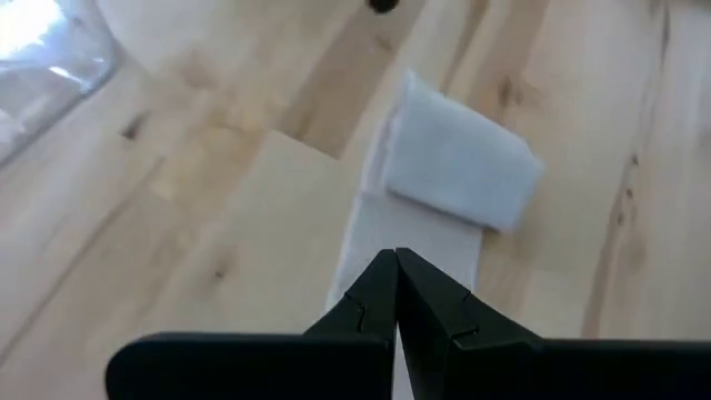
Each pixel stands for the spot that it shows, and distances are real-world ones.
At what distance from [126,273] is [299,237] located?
0.088m

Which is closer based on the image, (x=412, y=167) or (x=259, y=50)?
(x=412, y=167)

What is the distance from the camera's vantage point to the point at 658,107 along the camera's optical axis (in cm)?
26.3

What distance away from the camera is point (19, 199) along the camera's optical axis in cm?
18.6

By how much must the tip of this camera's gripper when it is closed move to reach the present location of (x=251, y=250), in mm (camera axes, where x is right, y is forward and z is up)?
(-67, 82, -6)

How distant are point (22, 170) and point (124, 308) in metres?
0.097

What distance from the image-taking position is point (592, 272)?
210mm

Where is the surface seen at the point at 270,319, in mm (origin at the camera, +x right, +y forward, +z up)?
(-44, 180, -59)

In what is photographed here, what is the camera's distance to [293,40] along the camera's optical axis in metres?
0.245

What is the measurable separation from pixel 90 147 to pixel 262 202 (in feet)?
0.335

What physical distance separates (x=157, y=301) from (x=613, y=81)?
0.335 m

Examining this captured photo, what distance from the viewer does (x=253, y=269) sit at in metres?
0.188

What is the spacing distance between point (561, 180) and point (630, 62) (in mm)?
132

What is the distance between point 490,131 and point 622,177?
113 mm

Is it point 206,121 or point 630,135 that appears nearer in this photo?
point 206,121

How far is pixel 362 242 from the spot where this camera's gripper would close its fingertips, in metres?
0.091

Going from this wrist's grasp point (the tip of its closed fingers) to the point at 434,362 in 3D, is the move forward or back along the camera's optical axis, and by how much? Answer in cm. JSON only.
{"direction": "back", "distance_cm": 4.2}

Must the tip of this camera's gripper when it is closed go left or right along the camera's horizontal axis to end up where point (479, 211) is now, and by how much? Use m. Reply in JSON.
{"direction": "right", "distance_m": 0.059}

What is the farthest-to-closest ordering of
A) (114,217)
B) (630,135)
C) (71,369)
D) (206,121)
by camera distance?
(630,135) → (206,121) → (114,217) → (71,369)

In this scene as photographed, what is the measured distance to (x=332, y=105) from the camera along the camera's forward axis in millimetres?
230

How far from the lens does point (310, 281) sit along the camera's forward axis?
0.621 ft

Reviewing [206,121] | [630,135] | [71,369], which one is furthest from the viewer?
[630,135]

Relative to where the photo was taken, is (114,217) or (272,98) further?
(272,98)

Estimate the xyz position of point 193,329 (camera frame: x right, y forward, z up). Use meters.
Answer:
(-0.080, 0.174, -0.062)

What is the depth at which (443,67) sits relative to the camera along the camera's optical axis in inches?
9.93

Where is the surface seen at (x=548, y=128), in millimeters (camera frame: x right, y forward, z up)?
(130, 245, 51)

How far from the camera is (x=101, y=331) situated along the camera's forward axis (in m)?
0.169
